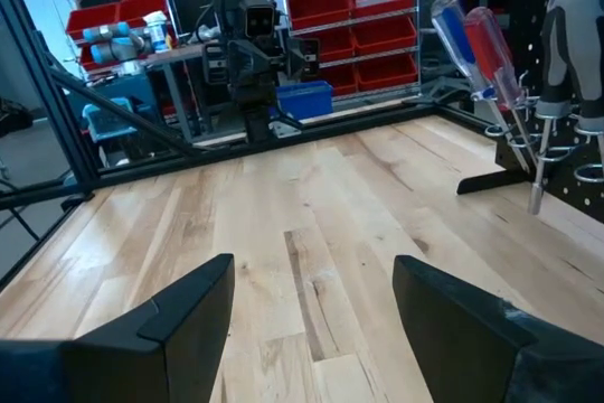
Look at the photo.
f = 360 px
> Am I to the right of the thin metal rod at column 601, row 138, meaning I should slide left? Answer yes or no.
No
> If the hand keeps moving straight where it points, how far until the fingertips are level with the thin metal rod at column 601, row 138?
6.4 in
